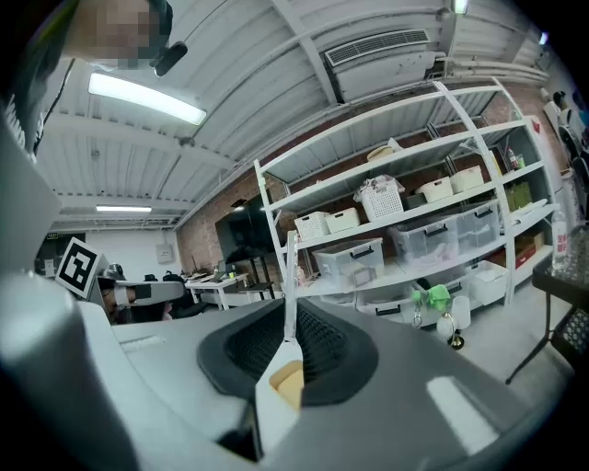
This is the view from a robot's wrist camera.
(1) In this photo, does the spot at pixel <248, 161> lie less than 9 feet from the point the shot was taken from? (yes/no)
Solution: yes
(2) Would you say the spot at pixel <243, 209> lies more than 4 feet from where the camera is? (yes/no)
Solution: yes
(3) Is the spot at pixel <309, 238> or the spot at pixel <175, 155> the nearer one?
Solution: spot at pixel <309, 238>
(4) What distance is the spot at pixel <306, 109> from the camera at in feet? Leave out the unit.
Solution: 5.3
